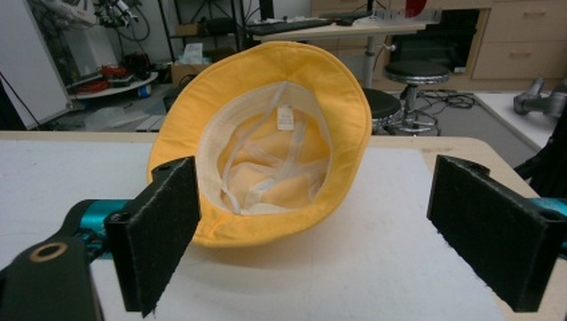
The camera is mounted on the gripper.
What depth does the camera see the yellow bucket hat at pixel [268, 143] at? 341 mm.
Need depth of pixel [375, 157] from the camera. 356 mm.
Please determine whether pixel [158, 190] is closer to the camera than pixel [121, 121]. Yes.
Say which is nearer to the lens: pixel [114, 169] or pixel [55, 76]. Pixel [114, 169].
As seen in the photo, which lies farther from the camera: pixel [94, 268] or pixel [166, 18]? Pixel [166, 18].
what's the real distance the yellow bucket hat at pixel [268, 143] to pixel [166, 18] 3106 mm.
how far pixel [158, 190] from pixel [121, 121] 2419 mm.
